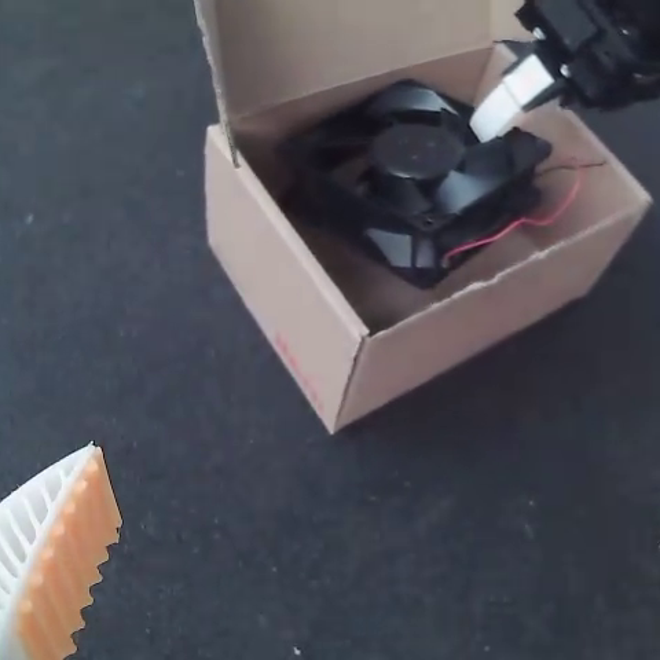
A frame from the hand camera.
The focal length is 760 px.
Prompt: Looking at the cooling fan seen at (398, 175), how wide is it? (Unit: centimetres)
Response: Approx. 10.2 centimeters.

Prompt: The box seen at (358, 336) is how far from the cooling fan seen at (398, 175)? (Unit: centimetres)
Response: Approx. 8.7 centimeters.

